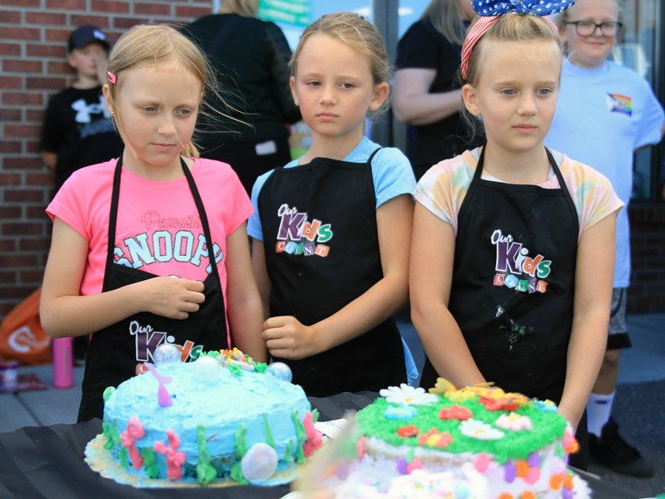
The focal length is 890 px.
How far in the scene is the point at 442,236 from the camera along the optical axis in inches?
83.2

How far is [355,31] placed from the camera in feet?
7.72

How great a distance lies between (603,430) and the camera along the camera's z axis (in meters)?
4.08

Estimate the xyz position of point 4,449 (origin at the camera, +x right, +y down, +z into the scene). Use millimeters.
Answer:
(-630, 384, 1712)

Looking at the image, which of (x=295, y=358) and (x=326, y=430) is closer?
(x=326, y=430)

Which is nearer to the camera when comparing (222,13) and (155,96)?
(155,96)

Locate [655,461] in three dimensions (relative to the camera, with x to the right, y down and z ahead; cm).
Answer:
(152, 100, 413)

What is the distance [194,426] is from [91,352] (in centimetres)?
74

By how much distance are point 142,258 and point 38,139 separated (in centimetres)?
362

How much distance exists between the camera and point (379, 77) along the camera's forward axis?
2400 millimetres

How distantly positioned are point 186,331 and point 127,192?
37 centimetres

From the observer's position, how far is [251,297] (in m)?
2.28

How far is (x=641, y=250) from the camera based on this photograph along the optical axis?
291 inches

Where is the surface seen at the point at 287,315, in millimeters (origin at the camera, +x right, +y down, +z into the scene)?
(-117, 172, 2292)

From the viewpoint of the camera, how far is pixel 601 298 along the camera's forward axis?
207 cm

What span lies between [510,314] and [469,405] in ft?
2.03

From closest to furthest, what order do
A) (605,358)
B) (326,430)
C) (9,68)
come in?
(326,430) → (605,358) → (9,68)

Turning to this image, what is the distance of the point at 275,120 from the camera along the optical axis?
4.25 m

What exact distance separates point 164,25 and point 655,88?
6162 mm

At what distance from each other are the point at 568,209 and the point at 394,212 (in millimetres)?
465

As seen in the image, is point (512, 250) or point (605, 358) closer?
point (512, 250)

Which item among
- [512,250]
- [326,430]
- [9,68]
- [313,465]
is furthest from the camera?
[9,68]

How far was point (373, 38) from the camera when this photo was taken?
241cm
